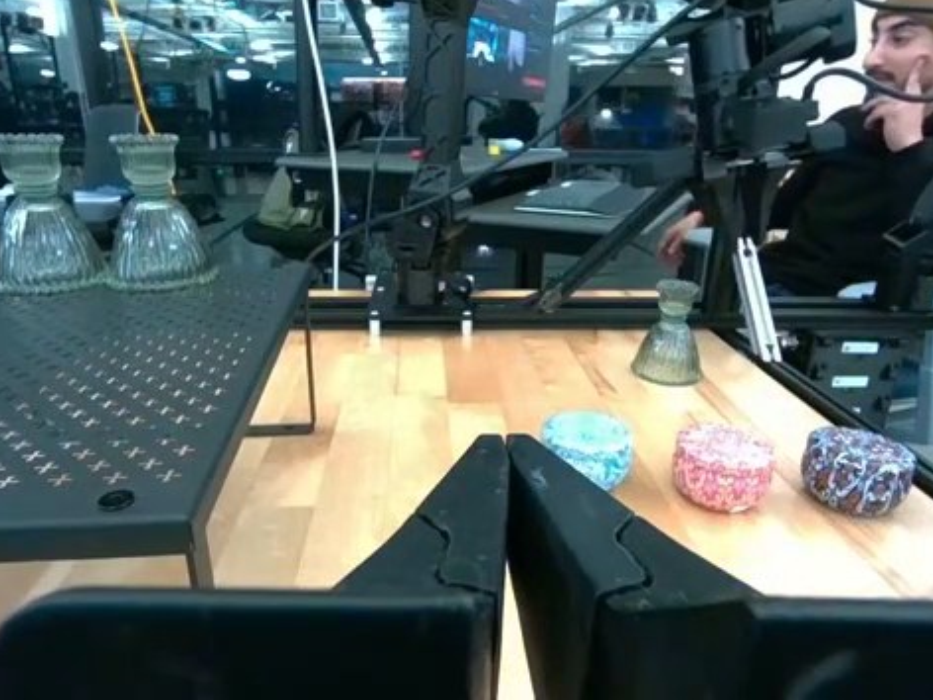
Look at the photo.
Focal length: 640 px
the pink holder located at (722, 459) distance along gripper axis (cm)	26.8
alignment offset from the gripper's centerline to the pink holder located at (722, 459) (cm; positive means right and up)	[17.1, -15.2]
